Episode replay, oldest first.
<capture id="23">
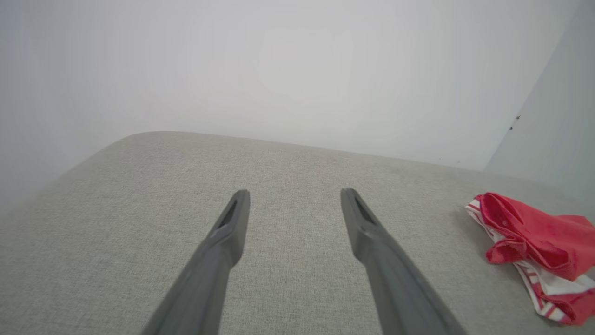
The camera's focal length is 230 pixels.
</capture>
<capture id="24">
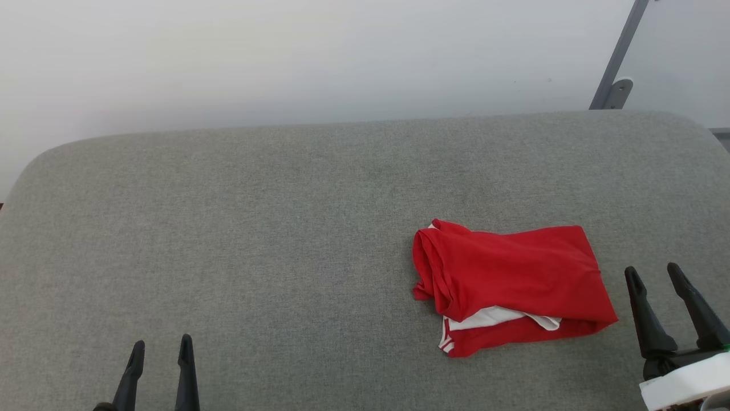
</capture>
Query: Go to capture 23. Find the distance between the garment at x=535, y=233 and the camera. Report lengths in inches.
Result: About 10.2 inches from the camera.
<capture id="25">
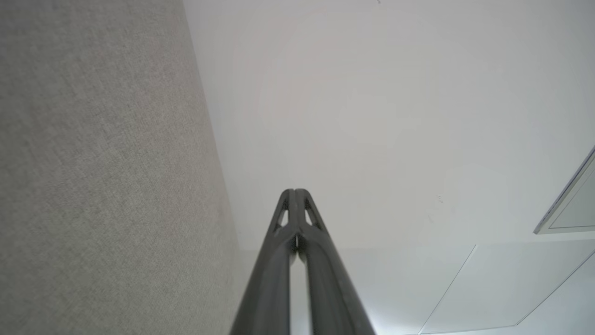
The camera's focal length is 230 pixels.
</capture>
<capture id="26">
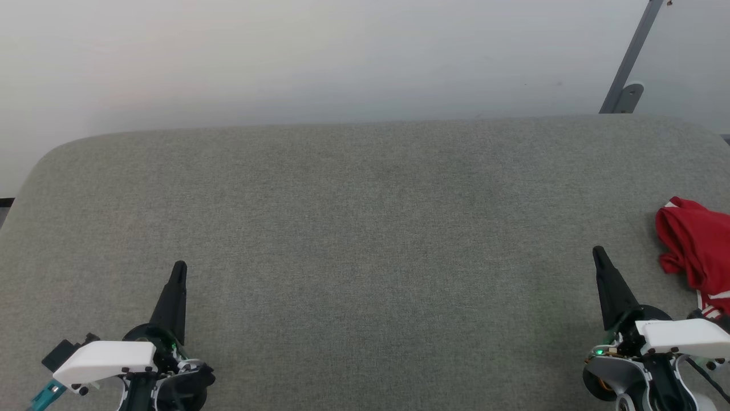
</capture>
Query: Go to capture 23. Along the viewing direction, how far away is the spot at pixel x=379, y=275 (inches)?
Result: The camera is 2.7 inches from the spot at pixel x=379, y=275.
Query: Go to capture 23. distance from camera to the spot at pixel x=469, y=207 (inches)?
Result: Somewhere near 13.3 inches.
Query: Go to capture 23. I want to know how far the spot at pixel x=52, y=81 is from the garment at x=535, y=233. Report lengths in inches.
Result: They're about 40.4 inches apart.
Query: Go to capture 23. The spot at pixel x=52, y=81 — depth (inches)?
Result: Close to 22.8 inches.
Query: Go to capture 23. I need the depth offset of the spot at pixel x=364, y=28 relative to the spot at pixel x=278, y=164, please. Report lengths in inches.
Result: The spot at pixel x=364, y=28 sits 5.5 inches further back.
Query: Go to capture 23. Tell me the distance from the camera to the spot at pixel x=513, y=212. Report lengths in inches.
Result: 10.9 inches from the camera.
